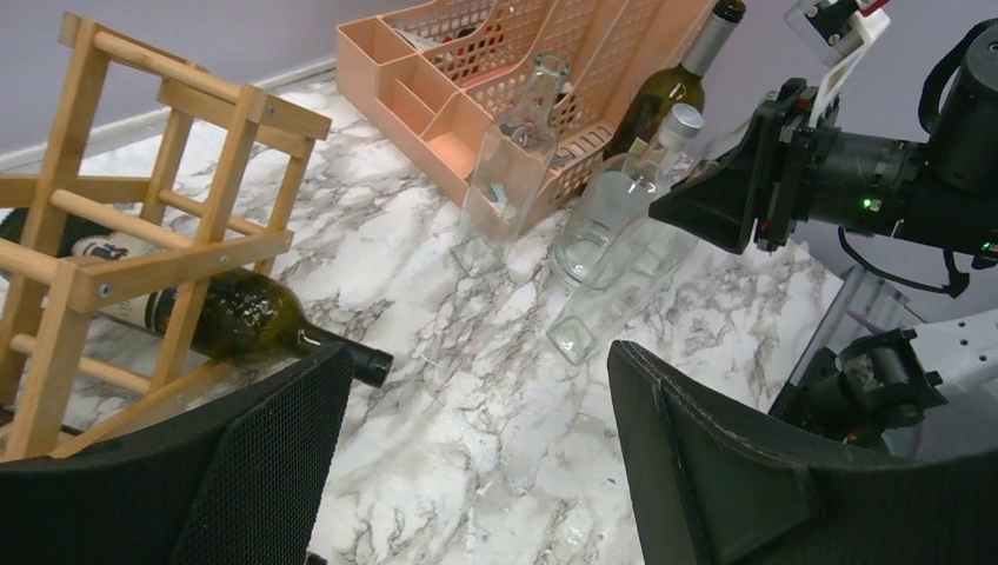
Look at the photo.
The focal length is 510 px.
Input: After giving the photo a quarter turn to the right, is the gripper above or below the wine bottle at pixel column 254, row 330?
Output: Below
Input: If someone said the camera shows the wine bottle at pixel column 254, row 330 on the gripper's left, would you disagree or agree?
Output: Agree
